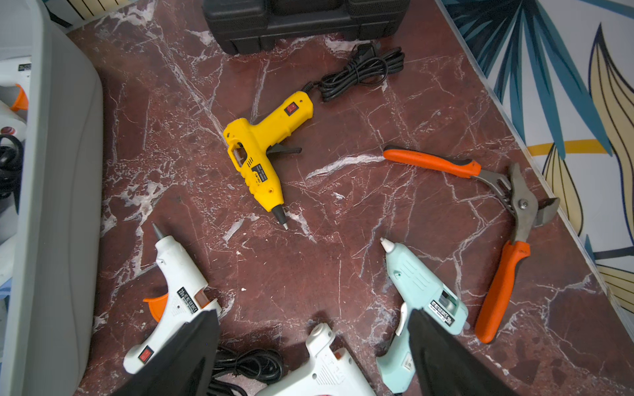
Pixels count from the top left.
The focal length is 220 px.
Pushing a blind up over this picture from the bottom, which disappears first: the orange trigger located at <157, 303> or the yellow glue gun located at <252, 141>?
the orange trigger
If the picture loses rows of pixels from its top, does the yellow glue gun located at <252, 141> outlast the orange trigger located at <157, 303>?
no
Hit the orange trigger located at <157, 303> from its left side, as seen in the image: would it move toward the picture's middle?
yes
